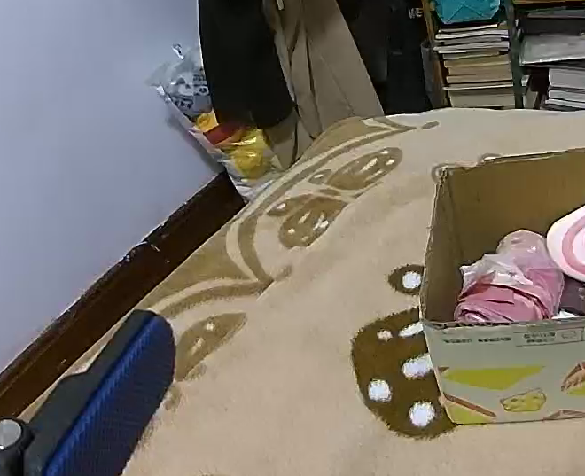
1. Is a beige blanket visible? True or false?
true
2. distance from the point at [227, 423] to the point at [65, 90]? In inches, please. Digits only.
38.9
